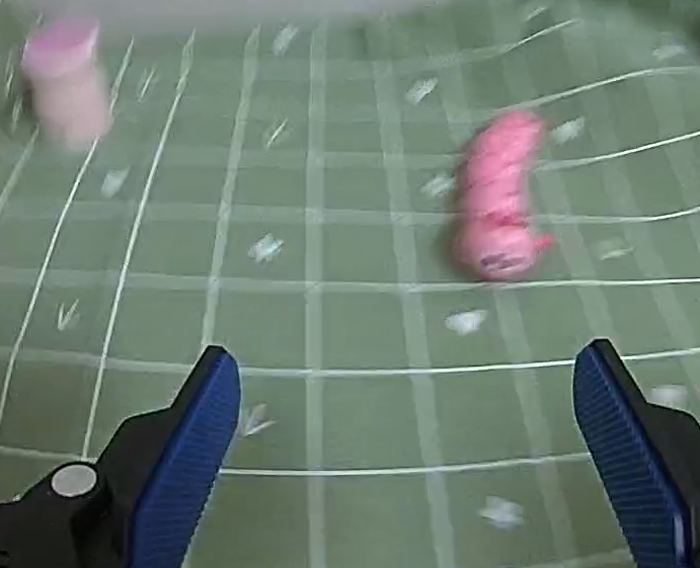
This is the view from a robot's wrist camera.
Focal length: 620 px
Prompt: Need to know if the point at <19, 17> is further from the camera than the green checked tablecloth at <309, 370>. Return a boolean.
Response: true

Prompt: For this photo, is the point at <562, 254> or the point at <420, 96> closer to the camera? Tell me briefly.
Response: The closer one is the point at <562, 254>.

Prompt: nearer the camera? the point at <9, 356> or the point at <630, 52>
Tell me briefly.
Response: The point at <9, 356>, I think.

